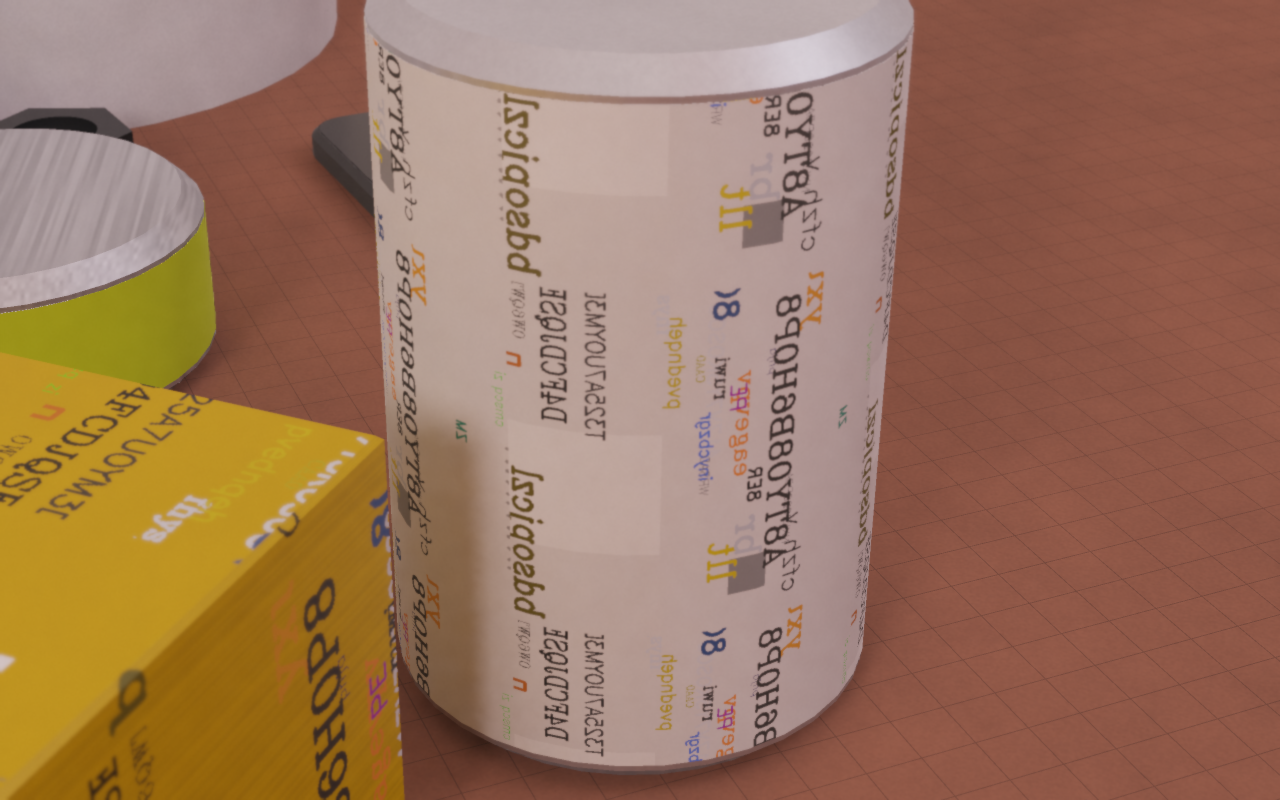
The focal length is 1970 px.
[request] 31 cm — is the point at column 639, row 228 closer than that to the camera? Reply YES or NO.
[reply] YES
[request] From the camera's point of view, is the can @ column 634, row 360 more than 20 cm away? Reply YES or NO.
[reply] YES
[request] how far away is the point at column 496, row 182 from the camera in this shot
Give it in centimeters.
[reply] 24.5
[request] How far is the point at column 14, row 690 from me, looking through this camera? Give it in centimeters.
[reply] 19.0
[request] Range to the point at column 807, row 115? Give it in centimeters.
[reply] 24.2
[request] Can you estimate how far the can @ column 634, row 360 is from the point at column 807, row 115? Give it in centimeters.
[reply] 3.8
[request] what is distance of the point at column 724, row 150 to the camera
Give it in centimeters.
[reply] 23.9
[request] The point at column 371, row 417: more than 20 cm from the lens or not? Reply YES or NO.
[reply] YES
